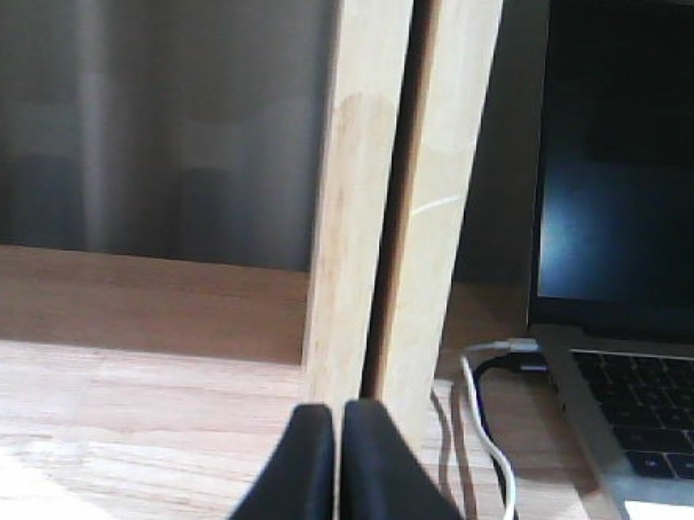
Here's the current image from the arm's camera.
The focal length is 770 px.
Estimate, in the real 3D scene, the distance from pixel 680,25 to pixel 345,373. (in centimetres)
Taking depth into account, pixel 680,25 and pixel 345,373 are 36.3 centimeters apart.
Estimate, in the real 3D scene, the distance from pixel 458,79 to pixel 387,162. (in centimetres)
Taking depth into account, pixel 458,79 and pixel 387,162 are 3.2 centimeters apart.
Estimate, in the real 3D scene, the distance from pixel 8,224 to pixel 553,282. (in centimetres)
Taking depth into account, pixel 8,224 and pixel 553,282 are 39.7 centimeters apart.
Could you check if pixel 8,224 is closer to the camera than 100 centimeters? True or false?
true
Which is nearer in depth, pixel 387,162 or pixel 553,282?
Between pixel 387,162 and pixel 553,282, the one closer to the camera is pixel 387,162.
